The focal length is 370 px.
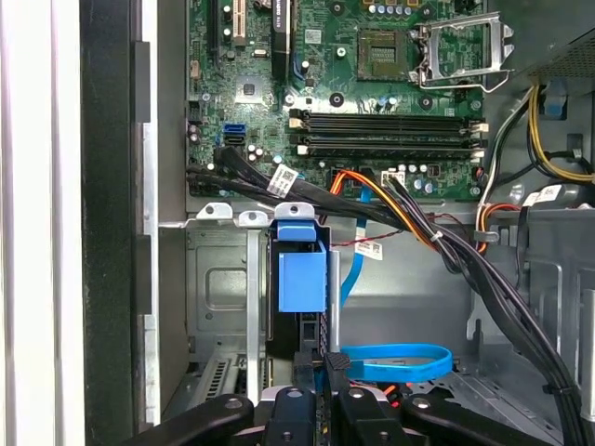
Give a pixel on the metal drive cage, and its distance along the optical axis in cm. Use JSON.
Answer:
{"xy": [218, 279], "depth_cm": 31.2}

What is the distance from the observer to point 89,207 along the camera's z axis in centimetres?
13.9

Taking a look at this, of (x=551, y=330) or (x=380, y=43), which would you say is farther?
(x=380, y=43)

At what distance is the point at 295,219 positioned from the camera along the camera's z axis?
0.529ft

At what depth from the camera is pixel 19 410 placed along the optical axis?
0.309 metres

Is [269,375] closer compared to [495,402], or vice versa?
[269,375]

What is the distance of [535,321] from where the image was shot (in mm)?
215

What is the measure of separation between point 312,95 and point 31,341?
31.4 centimetres

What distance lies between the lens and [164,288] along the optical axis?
23.6cm

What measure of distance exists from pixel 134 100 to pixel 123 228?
0.050 meters

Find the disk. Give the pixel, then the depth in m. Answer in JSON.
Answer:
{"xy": [303, 279], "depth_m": 0.161}

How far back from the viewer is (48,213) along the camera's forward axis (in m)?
0.308

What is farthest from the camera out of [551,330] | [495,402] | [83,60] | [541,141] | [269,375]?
[541,141]

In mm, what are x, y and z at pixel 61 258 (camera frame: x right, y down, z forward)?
(-197, 27, 309)

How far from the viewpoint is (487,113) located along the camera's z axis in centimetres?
32.0

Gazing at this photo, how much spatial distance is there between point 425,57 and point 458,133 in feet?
0.224

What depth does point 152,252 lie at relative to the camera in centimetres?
14.8

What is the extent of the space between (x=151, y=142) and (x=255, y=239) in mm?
58

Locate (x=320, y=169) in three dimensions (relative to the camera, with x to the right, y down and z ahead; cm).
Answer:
(2.0, -4.7, 29.9)
